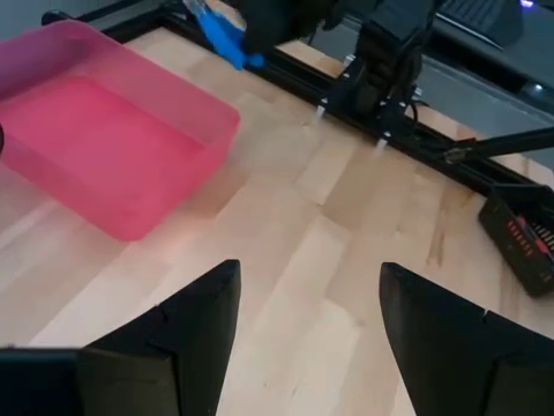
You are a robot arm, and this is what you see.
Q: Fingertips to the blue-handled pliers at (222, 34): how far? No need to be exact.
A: About 32 centimeters
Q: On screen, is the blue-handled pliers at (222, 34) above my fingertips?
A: Yes
